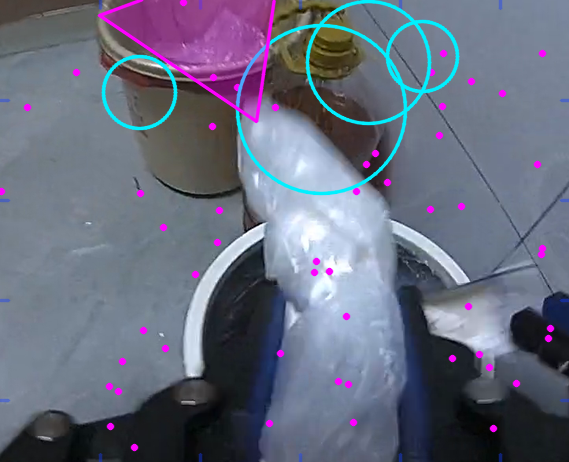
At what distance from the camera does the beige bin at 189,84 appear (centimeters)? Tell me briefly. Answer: 52.3 cm.
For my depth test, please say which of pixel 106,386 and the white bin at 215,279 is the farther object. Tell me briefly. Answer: Pixel 106,386 is the more distant one.
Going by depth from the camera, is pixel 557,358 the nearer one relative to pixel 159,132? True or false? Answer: True
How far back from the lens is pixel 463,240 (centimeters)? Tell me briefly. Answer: 48.2 cm, roughly.
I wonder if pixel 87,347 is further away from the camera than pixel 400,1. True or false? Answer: True
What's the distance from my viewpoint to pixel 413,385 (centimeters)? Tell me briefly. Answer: Maybe 9.1 cm.
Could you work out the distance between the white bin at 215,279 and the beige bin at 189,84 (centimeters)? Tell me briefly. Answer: Best guess: 24.8 cm.
